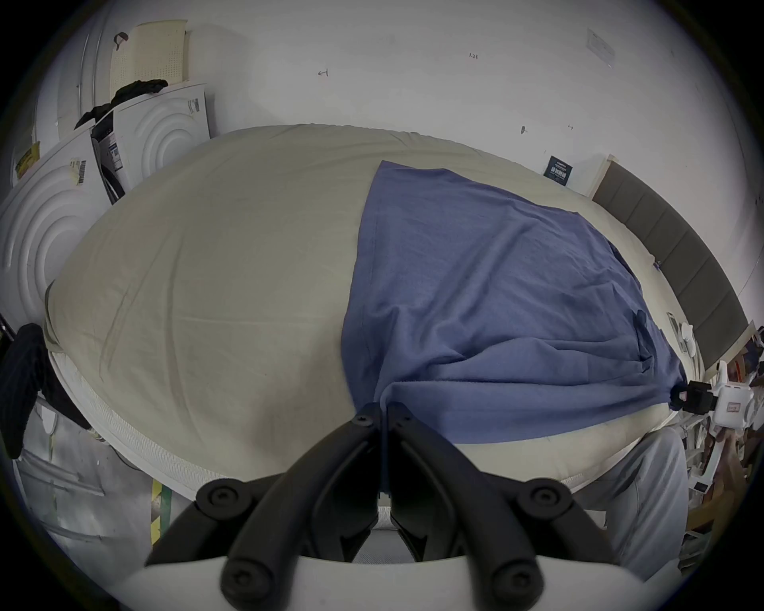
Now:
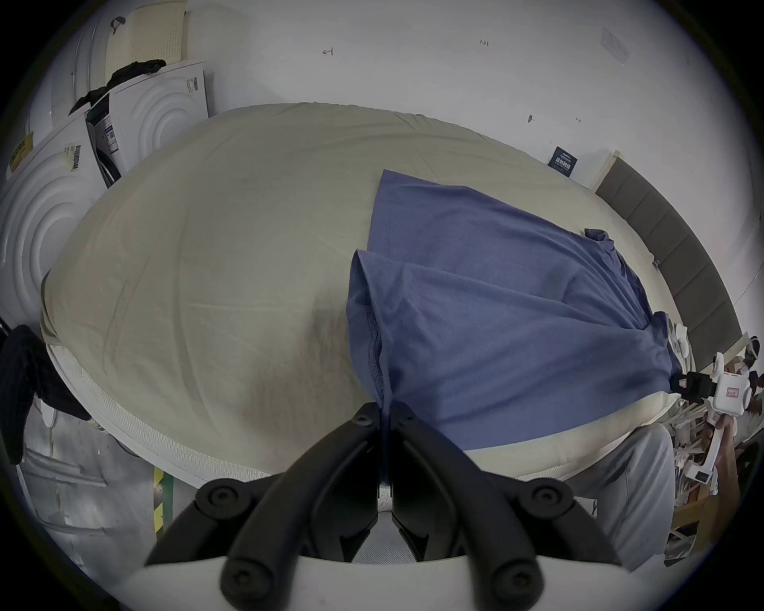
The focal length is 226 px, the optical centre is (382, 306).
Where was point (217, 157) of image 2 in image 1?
[216, 177]
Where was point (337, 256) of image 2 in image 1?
[326, 270]
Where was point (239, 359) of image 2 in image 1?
[226, 370]
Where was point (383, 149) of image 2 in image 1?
[376, 167]
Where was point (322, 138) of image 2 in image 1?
[317, 158]
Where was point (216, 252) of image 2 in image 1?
[210, 267]
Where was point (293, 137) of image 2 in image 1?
[290, 157]
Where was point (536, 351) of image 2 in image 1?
[536, 360]
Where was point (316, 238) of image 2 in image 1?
[306, 254]
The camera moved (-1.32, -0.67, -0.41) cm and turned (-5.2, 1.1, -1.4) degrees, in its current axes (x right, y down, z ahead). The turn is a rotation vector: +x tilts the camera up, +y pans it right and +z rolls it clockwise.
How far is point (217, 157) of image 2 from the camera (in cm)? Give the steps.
Same point in image 1: (216, 177)
Lens distortion: too large to triangulate
Depth by eye ≈ 30.3 cm
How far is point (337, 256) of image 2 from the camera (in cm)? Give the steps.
Same point in image 1: (326, 270)
Lens distortion: small
With the camera's turn undone = (326, 270) rotated by (5.2, -1.1, 1.4) degrees = (321, 247)
Parallax in x = 321 - 337 = -16 px
Pixels from centre = 321 - 382 = -61 px
Depth = (focal length × move right - pixels from centre × move ahead) / parallax = (226 × (-1.32) - (-61) × (-0.41)) / (-16) = (-298.32 - 25.01) / (-16) = -323.33 / (-16) = 20.2 cm
